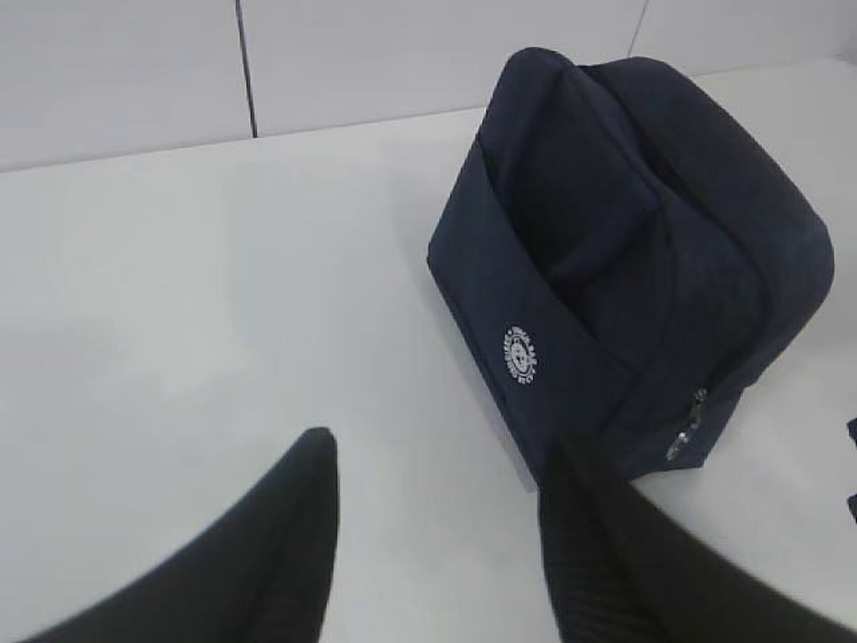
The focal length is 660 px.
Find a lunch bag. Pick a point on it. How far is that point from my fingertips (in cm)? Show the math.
Where the fingertips would meet: at (440, 473), depth ≈ 12.0 cm
Lunch bag: at (630, 256), depth ≈ 32.1 cm
Ahead = object depth - fingertip depth = 32.1 - 12.0 = 20.1 cm
Right of the fingertips ≈ 9.6 cm
Down from the fingertips ≈ -5.3 cm
Straight-line distance = √(ahead² + right² + down²) = √(20.1² + 9.6² + (-5.3)²) = 22.9 cm
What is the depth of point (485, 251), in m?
0.429
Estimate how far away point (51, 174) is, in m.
0.541
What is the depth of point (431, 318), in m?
0.502
